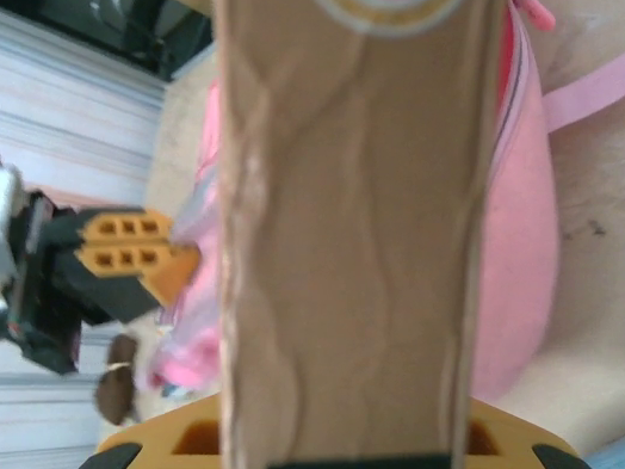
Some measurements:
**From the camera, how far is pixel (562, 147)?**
0.279m

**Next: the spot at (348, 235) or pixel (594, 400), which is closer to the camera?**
The spot at (348, 235)

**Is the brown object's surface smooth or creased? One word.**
Creased

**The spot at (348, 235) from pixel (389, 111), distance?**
0.014m

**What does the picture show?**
A creased brown cardboard-like object fills the middle of a wrist camera's view, with pink items behind it on a pale surface and another robot gripper with orange fingers at the left.

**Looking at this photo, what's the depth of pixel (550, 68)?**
0.295m

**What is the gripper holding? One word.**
Box

